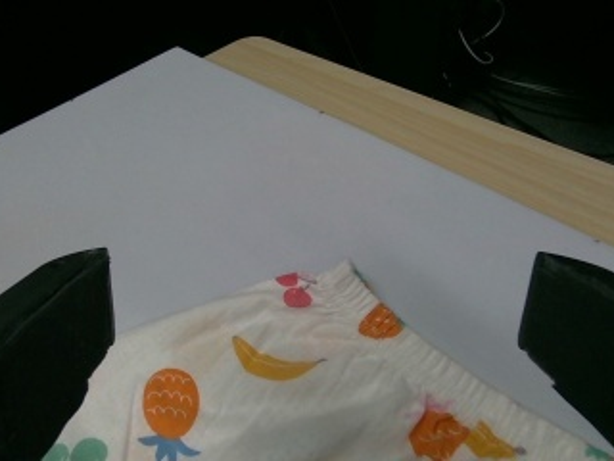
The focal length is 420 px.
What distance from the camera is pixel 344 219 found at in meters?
0.256

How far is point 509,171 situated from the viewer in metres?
0.309

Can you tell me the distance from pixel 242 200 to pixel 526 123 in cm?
135.7

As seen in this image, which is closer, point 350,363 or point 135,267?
point 350,363

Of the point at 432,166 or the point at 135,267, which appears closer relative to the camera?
the point at 135,267

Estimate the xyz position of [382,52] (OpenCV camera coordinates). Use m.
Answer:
(0.218, -0.516, 1.228)

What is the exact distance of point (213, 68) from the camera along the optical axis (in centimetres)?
39.2

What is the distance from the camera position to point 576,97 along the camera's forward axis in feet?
4.609

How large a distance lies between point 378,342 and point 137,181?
20.2cm

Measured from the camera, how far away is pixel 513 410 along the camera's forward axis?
0.171m

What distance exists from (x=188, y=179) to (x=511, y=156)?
0.236m

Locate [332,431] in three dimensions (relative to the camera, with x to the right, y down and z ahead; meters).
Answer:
(0.010, 0.080, 0.167)

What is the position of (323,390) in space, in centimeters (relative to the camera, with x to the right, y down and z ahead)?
(0.7, 6.9, 18.0)

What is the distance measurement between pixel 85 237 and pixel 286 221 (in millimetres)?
130

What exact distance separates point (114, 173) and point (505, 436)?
28.2 centimetres

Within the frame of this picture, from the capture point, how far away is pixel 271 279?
9.01 inches

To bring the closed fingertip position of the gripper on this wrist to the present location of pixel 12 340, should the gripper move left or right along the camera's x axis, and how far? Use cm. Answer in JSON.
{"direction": "left", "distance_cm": 3.9}

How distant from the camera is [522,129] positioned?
4.444 feet

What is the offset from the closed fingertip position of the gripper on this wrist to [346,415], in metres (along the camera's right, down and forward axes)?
(0.016, 0.069, 0.059)

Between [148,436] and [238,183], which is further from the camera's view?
[238,183]

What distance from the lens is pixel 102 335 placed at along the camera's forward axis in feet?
0.246

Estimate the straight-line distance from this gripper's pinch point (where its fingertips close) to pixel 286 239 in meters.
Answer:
0.135

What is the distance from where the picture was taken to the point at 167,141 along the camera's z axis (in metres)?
0.320

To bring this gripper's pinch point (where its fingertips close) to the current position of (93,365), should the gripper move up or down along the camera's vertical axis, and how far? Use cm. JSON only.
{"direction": "down", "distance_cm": 1.8}

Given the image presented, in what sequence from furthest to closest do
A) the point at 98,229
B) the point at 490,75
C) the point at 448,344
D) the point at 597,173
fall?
the point at 490,75, the point at 597,173, the point at 98,229, the point at 448,344

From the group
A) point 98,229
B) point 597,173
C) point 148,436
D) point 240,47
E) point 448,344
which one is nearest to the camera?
point 148,436
